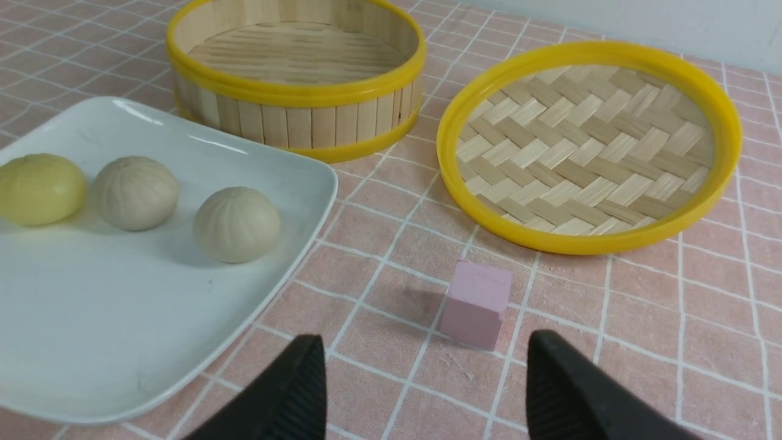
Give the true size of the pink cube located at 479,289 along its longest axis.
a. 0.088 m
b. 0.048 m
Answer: b. 0.048 m
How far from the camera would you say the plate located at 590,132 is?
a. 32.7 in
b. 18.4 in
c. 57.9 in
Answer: b. 18.4 in
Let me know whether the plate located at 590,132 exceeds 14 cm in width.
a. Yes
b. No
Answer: a. Yes
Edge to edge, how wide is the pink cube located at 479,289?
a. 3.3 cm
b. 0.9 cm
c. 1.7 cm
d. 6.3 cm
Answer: a. 3.3 cm
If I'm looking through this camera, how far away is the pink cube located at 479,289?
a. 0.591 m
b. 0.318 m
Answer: b. 0.318 m
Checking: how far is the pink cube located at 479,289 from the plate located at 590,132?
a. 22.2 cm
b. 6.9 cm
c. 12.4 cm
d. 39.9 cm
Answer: a. 22.2 cm
